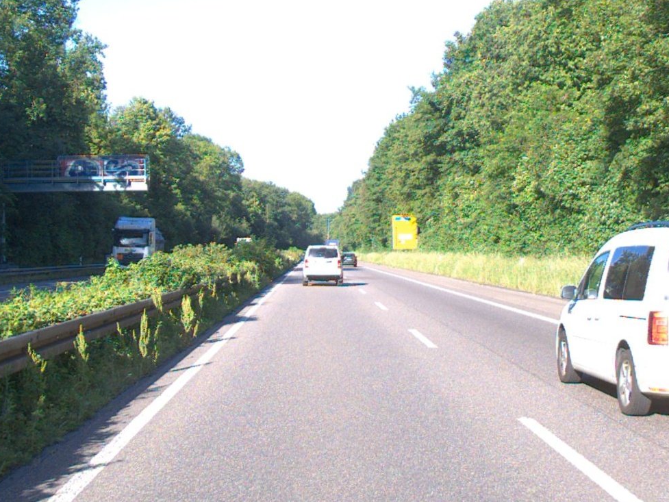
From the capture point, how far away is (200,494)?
22.7 feet

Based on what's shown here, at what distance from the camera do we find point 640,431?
9546 millimetres

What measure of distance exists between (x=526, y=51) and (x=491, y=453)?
63.5 metres

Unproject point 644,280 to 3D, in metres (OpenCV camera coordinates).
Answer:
(3.00, 0.27, 10.70)

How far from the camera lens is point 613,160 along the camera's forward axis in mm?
40552

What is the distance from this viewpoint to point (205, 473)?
7.56m

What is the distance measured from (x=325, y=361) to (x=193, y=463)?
24.0 feet

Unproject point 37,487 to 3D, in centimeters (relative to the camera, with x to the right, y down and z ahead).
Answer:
(-191, 145, 712)

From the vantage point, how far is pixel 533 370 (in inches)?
565

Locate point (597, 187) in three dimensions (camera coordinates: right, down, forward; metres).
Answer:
(10.46, -2.40, 43.90)

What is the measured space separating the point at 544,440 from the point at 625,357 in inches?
90.6

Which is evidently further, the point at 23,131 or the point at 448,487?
the point at 23,131

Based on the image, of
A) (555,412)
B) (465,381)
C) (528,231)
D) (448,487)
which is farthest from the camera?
(528,231)

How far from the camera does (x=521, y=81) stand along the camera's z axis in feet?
229

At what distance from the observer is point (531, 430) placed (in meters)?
9.65

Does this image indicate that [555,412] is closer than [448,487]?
No

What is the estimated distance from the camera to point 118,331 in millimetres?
15326

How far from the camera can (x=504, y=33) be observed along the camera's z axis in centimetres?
7134

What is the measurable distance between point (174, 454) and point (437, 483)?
2068mm

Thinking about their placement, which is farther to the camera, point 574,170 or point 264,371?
point 574,170

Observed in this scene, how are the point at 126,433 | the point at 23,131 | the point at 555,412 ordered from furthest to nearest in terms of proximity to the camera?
the point at 23,131 → the point at 555,412 → the point at 126,433

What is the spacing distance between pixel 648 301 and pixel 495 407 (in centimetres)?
178

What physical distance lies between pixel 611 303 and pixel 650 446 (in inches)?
120
